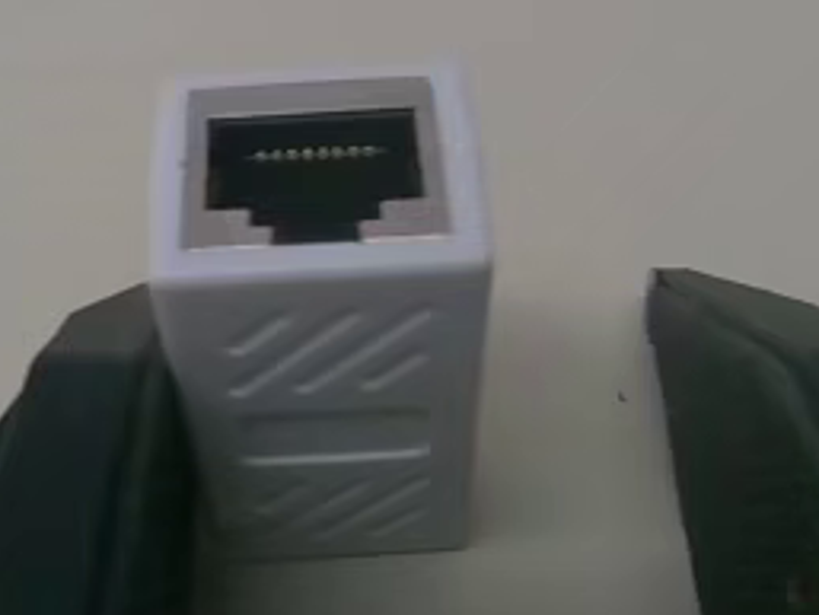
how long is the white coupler 1.4 in.
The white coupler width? 0.8 in.
